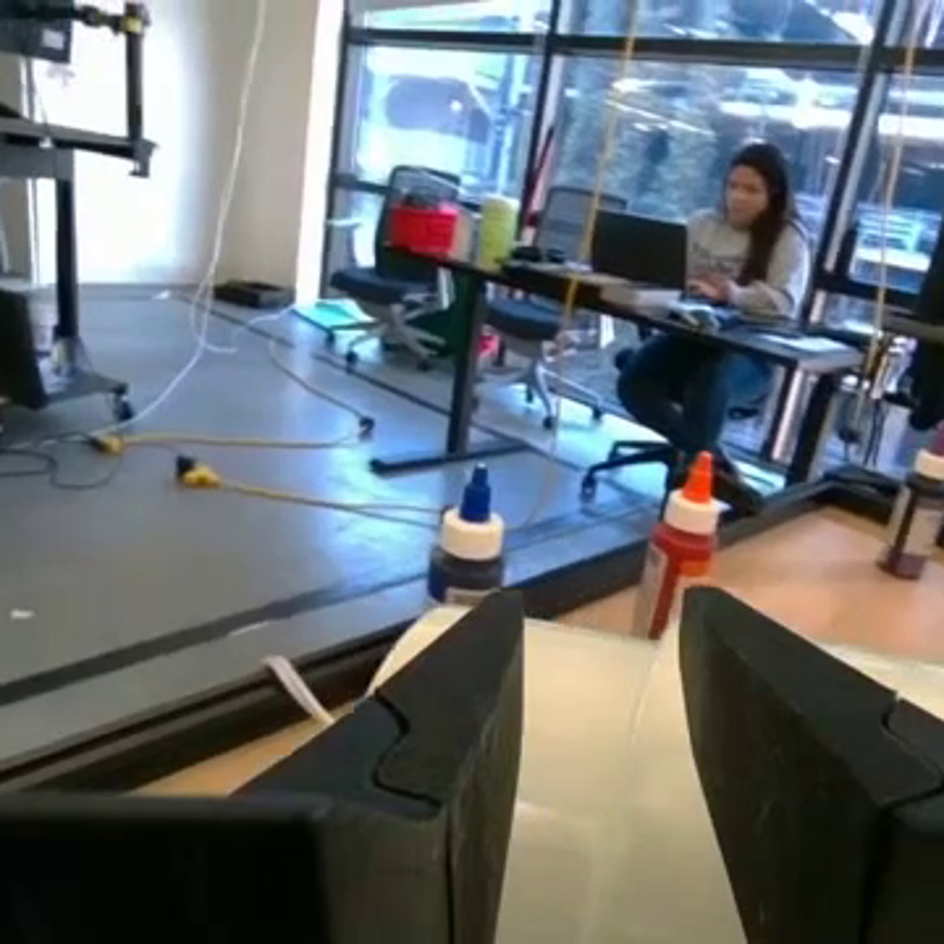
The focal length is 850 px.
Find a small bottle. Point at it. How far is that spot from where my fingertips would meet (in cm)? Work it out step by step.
Where the fingertips would meet: at (587, 629), depth ≈ 11.0 cm
Small bottle: at (685, 536), depth ≈ 43.6 cm
Ahead = object depth − fingertip depth = 43.6 − 11.0 = 32.6 cm
Right of the fingertips ≈ 8.1 cm
Down from the fingertips ≈ 0.9 cm
Total distance = √(ahead² + right² + down²) = √(32.6² + 8.1² + 0.9²) = 33.6 cm
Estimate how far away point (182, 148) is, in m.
4.758
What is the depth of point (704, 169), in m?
3.735
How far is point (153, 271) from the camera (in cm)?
489.3
